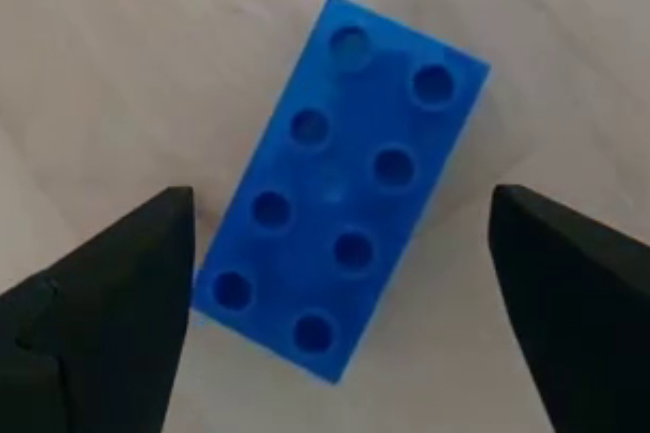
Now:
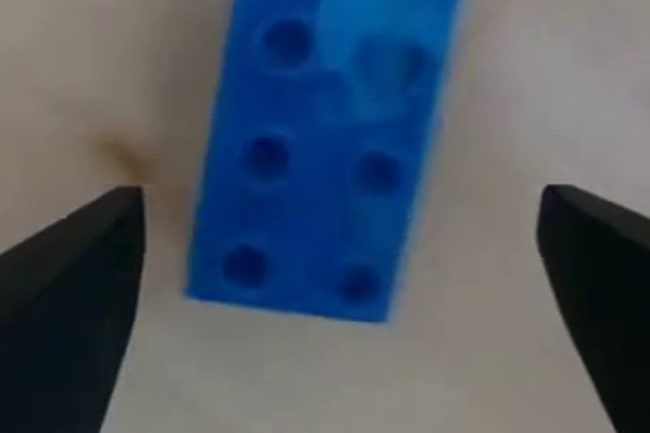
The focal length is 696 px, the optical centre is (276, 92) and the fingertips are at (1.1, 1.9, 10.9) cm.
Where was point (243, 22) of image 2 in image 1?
[282, 107]
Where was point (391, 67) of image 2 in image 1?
[383, 167]
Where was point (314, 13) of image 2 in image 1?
[331, 111]
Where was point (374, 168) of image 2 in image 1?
[350, 244]
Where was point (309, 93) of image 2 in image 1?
[314, 171]
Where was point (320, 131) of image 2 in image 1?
[316, 203]
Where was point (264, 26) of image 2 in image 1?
[294, 112]
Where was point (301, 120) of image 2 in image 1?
[303, 191]
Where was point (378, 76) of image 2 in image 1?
[370, 171]
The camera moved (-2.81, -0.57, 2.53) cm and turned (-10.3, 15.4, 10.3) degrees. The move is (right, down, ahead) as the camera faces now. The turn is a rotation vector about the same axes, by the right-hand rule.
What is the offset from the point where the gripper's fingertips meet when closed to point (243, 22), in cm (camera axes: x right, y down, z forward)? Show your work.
Match in image 1: (282, 107)
Lens distortion: small
Corrected for the turn = (282, 107) rotated by (10.3, -15.4, -10.3) degrees = (81, -5)
Shift in x = 81 - 243 = -162 px
Pixels from centre = 81 - 276 = -195 px
Depth = (focal length * move right - pixels from centre * move ahead) / shift = (696 * (-2.81) - (-195) * 2.53) / (-162) = (-1955.76 - (-493.35)) / (-162) = -1462.41 / (-162) = 9.0 cm
Right of the camera = (x - centre x) * depth / focal length = (243 - 276) * 9.0 / 696 = -0.4 cm
Down from the camera = (y - centre y) * depth / focal length = (22 - 92) * 9.0 / 696 = -0.9 cm
From the fingertips = (right, down, depth) - fingertips = (-0.4, -0.9, 9.0) - (1.1, 1.9, 10.9) = (-1.5, -2.8, -1.9) cm
Would closing now pinch that exact spot? no
